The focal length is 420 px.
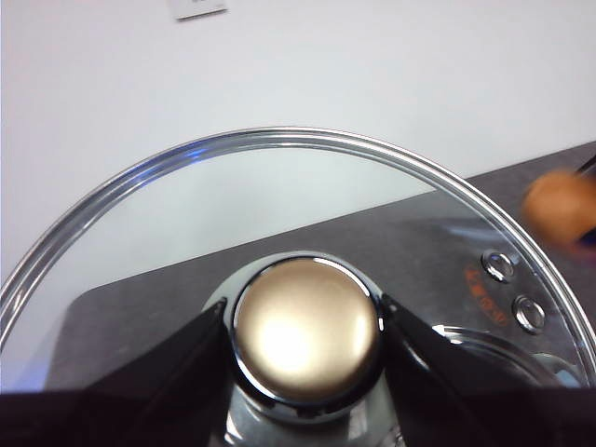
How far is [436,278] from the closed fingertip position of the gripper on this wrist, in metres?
0.585

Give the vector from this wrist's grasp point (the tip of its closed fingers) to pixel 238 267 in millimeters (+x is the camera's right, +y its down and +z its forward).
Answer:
(-138, 65, 752)

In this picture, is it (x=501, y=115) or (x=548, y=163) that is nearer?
(x=501, y=115)

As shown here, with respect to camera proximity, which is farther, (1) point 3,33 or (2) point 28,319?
(2) point 28,319

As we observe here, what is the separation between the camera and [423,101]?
892 millimetres

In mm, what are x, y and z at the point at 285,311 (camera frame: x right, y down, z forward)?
(-5, 21, 103)

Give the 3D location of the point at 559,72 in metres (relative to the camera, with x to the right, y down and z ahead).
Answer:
(0.564, -0.338, 0.942)

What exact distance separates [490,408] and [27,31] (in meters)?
0.815

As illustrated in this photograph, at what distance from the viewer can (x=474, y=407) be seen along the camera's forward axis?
2.88 inches

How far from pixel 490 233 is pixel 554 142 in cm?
102.1

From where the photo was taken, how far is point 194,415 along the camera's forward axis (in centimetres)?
10.0

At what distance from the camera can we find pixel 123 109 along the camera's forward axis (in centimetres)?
74.7

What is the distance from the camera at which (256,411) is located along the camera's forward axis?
10.7 centimetres

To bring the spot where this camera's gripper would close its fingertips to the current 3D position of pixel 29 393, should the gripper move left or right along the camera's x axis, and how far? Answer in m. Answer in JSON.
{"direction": "left", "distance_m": 0.037}

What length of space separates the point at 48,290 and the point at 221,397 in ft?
3.084

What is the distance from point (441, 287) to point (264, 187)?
1.410ft

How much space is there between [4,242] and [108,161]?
0.260 m

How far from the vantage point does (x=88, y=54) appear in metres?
0.693

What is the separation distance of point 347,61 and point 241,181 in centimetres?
31.7

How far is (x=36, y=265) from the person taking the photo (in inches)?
6.57

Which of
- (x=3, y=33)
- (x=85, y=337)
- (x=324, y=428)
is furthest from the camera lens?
(x=85, y=337)

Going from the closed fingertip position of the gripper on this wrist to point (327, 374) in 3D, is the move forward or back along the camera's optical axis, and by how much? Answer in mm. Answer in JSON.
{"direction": "back", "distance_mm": 37}

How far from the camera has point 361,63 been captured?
818 millimetres

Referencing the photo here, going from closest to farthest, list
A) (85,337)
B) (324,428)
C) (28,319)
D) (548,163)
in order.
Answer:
(324,428) → (85,337) → (28,319) → (548,163)

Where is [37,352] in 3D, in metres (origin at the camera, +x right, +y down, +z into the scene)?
(-0.486, 0.234, 0.773)

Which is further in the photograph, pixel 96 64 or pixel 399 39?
pixel 399 39

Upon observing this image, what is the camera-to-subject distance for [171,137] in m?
0.793
